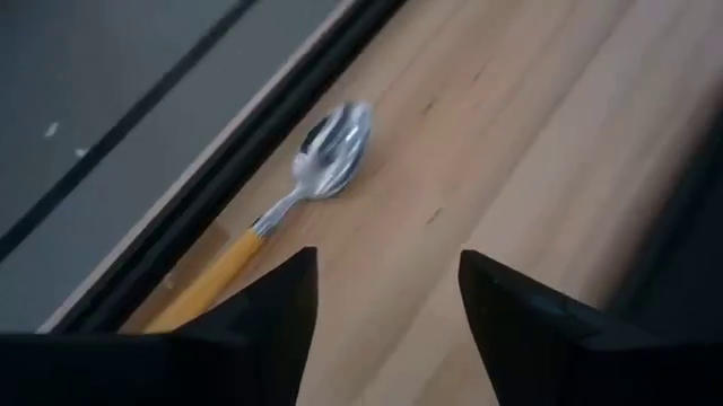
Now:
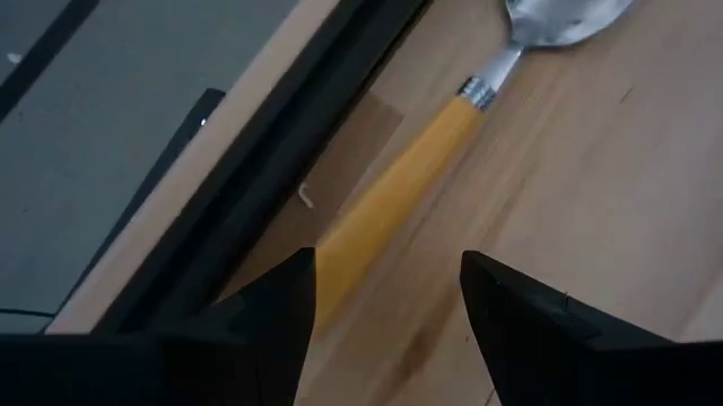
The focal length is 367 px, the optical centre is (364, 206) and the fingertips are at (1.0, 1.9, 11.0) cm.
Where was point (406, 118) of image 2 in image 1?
[230, 239]
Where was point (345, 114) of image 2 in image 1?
[197, 232]
